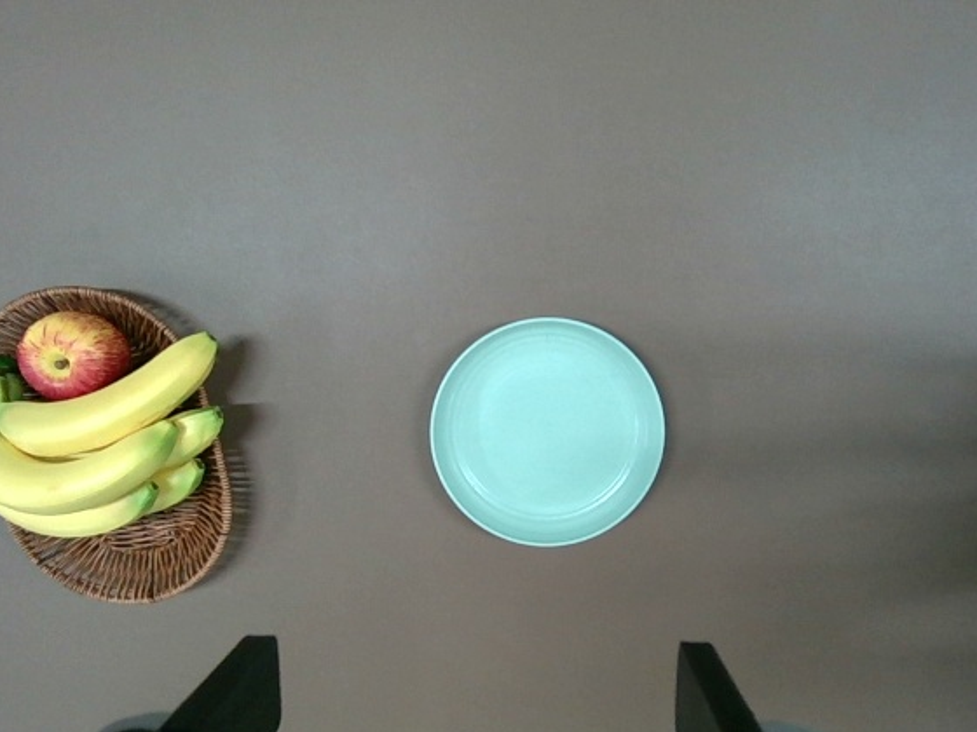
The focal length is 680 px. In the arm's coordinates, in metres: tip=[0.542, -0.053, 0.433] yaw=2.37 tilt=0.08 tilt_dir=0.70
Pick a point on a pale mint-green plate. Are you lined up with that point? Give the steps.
Pale mint-green plate: pixel (545, 413)
Spot straight below the gripper: (514, 416)
Gap right in the picture ≈ 0.028 m
Gap up in the picture ≈ 0.002 m
Picture right, in the arm's axes = (cos(yaw), sin(yaw)) = (cos(2.37), sin(2.37)) = (-0.717, 0.697)
Picture up, in the arm's axes = (-sin(yaw), cos(yaw)) = (-0.697, -0.717)
Move = gap right * picture right + gap up * picture up = 0.028 * (-0.717, 0.697) + 0.002 * (-0.697, -0.717) = (-0.021, 0.018) m
New position = tip + move = (0.542, -0.053) + (-0.021, 0.018) = (0.521, -0.035) m
Distance to move = sqrt((-0.021)^2 + 0.018^2) = 0.028 m
Lined up (within 0.02 m)? 0.028 >= 0.02, so no
